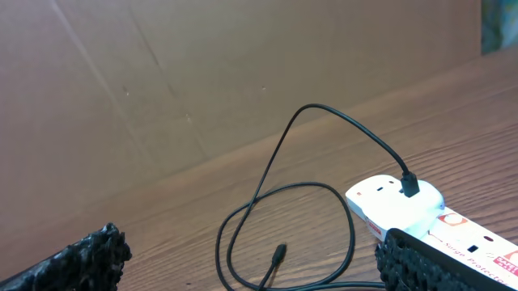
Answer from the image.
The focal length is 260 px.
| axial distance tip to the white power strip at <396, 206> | 0.127 m |
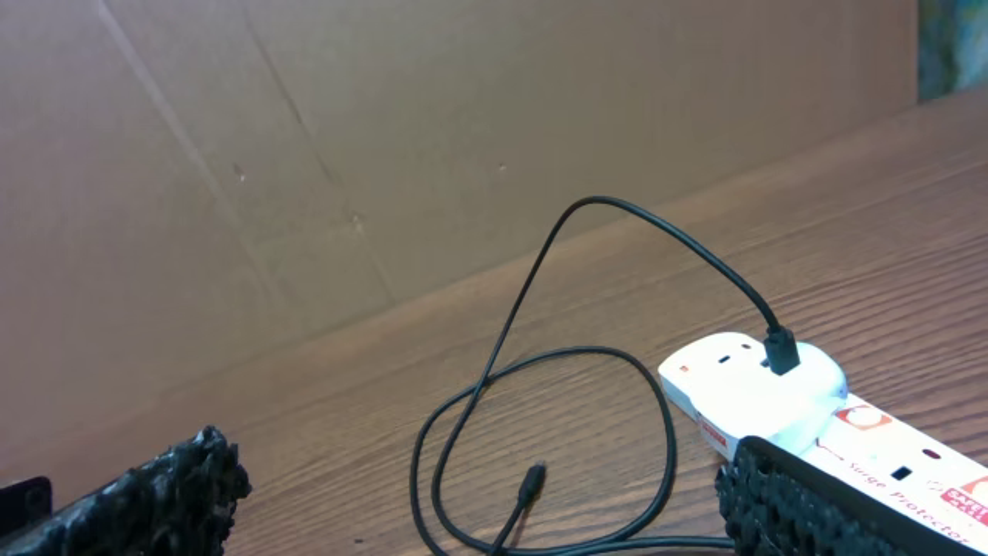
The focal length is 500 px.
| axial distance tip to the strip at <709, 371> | 0.184 m |
